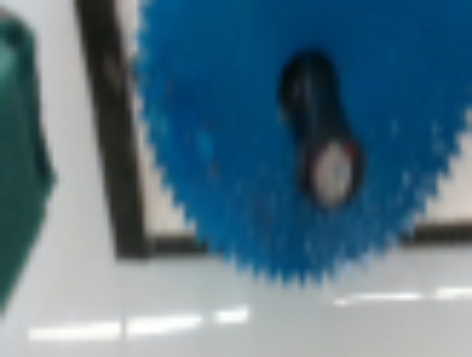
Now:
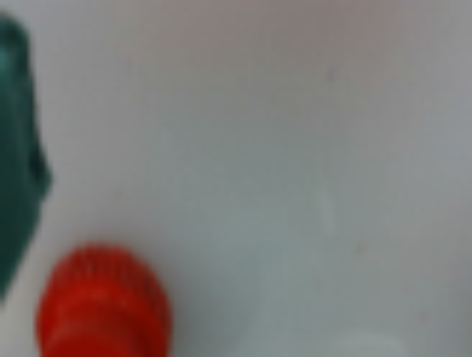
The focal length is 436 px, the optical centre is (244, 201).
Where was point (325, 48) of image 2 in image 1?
out of view
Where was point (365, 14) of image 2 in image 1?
out of view
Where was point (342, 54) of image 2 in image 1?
out of view
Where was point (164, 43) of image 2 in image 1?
out of view
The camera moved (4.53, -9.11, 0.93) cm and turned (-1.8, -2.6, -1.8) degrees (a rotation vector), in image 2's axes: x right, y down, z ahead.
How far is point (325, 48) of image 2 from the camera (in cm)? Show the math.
In image 1: out of view, so can't triangulate
Estimated depth ≈ 22.3 cm
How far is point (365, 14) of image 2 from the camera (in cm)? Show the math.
In image 1: out of view, so can't triangulate
Estimated depth ≈ 21.7 cm
